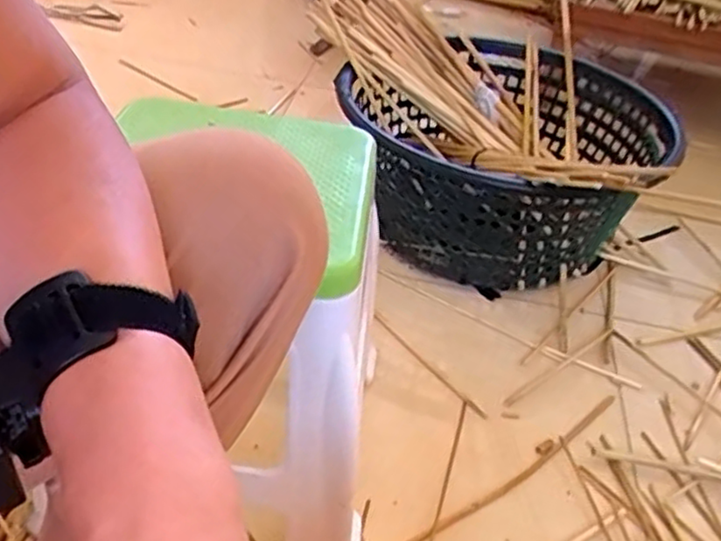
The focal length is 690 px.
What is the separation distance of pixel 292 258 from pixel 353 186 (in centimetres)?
23.5

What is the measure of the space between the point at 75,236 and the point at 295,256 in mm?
111

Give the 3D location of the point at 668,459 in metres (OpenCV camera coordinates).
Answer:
(0.358, 0.219, 0.800)

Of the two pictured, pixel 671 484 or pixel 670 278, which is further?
pixel 670 278

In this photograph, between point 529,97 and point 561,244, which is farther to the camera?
point 529,97

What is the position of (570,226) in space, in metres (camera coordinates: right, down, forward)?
(0.288, -0.060, 0.944)

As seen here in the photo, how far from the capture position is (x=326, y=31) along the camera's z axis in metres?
1.15

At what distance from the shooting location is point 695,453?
809 mm

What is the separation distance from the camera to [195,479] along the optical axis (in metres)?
0.21

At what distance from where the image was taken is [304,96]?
151.7cm

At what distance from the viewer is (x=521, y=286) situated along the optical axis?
1025mm

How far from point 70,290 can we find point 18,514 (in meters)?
0.50

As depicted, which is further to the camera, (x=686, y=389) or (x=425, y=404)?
(x=425, y=404)

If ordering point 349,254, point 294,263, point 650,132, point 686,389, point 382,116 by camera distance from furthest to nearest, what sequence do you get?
1. point 382,116
2. point 650,132
3. point 686,389
4. point 349,254
5. point 294,263

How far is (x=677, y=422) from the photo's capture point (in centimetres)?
85.5

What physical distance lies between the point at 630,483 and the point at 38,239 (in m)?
0.70

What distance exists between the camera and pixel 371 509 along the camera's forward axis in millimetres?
730

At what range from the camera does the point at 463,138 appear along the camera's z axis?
1.11 meters

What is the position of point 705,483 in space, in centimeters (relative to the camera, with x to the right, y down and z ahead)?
(38.7, 23.9, 77.4)

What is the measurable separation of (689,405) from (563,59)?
63.5cm

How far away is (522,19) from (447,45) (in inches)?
41.67

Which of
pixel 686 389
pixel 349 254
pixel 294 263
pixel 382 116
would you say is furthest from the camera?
pixel 382 116

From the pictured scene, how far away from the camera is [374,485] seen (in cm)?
73.4
